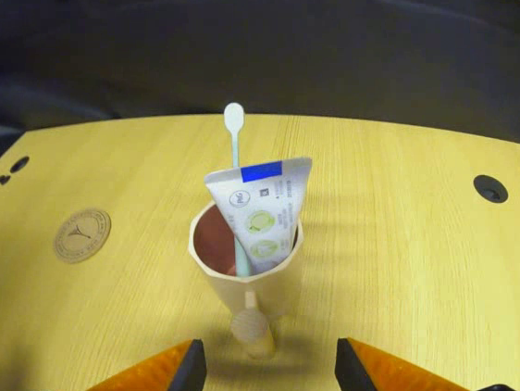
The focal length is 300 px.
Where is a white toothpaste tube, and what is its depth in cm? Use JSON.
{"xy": [256, 191], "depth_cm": 15.1}
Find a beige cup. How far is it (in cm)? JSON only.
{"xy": [256, 297], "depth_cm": 18.0}
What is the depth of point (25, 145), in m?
0.550
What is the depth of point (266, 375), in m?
0.215
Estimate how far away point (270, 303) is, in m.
0.202
